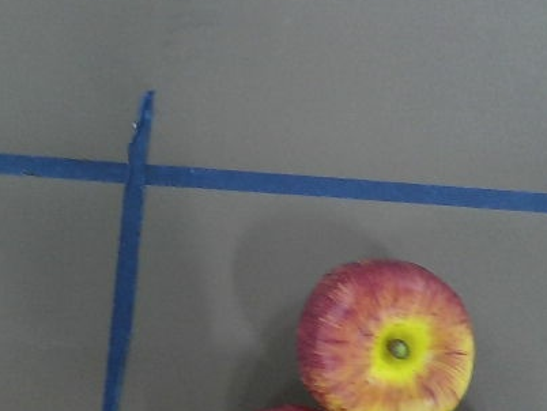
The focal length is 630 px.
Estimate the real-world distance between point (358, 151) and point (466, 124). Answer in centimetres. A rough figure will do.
roughly 6 centimetres
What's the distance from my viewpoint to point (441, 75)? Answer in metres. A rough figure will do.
roughly 0.31 metres
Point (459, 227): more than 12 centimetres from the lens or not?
yes
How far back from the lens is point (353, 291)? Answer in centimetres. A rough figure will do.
roughly 24 centimetres
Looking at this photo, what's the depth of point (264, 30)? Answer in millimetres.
roughly 311 millimetres
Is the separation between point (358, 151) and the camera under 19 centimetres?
no
